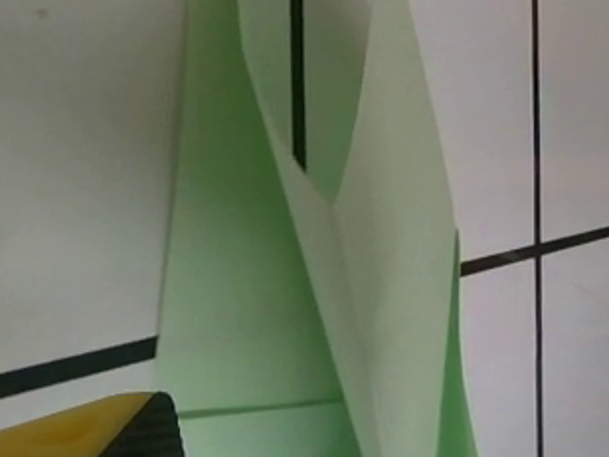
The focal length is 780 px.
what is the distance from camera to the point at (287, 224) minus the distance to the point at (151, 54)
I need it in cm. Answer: 2.5
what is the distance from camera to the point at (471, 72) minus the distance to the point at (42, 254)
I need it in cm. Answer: 7.7
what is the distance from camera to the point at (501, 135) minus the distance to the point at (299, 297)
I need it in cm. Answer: 5.0
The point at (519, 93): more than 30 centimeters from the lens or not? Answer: No.
